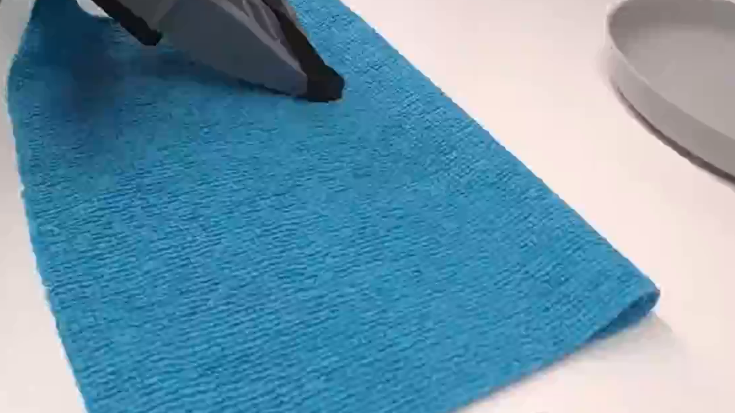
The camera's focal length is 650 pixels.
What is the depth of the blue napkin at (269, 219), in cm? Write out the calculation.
True size: about 16.0 cm
Endpoints: (33, 246), (548, 189)
Apparent size = sqrt((548 - 33)^2 + (246 - 189)^2) = 518 px
Depth = focal length * true size / apparent size = 650 * 16.0 / 518 = 20.1 cm
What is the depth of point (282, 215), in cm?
20.1
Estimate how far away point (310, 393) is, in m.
0.16
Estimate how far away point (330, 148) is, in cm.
22.8
